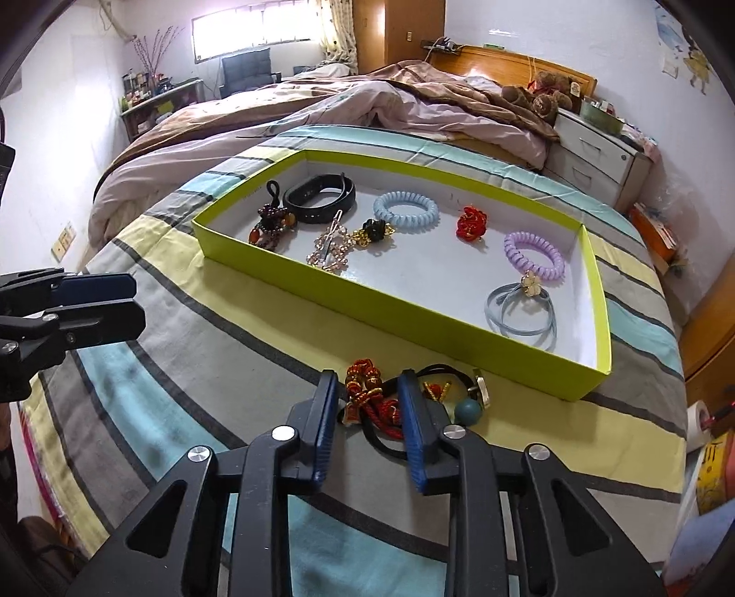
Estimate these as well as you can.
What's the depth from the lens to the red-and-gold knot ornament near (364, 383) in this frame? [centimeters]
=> It's about 12.7 centimeters away.
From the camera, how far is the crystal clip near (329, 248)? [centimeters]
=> It's 18.8 centimeters away.
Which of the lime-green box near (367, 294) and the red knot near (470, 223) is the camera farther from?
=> The red knot sits farther back.
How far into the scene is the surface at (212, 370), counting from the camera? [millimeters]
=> Approximately 137 millimeters.
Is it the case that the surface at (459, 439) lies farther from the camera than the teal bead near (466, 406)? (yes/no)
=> No
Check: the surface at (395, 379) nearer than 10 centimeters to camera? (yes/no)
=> No
